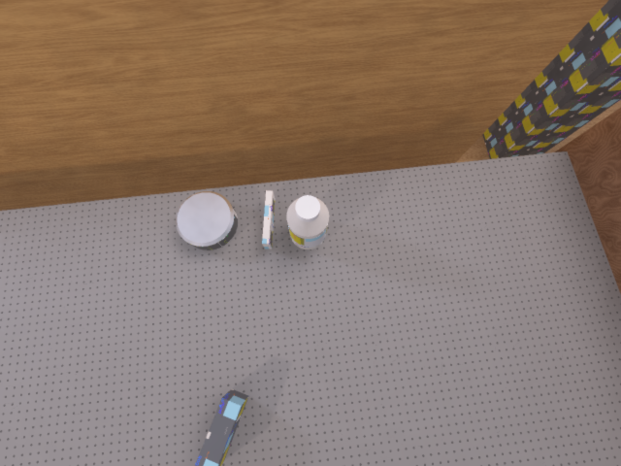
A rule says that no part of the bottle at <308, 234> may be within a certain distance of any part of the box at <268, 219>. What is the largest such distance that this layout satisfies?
~2.6 centimetres

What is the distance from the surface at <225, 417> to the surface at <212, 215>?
~26.2 centimetres

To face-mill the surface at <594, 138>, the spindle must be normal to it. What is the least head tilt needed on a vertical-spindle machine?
~90 degrees

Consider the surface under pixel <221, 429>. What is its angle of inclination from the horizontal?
~0 degrees

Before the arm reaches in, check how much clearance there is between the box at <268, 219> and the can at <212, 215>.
~4.4 centimetres

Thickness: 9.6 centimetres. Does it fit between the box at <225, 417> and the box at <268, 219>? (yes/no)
yes

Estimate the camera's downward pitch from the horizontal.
~75 degrees

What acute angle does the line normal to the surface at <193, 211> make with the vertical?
~0 degrees

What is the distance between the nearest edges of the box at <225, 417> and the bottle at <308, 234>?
~21.5 centimetres

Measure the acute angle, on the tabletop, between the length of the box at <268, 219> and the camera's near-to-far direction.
~1 degree

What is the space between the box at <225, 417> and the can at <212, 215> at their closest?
~19.6 centimetres

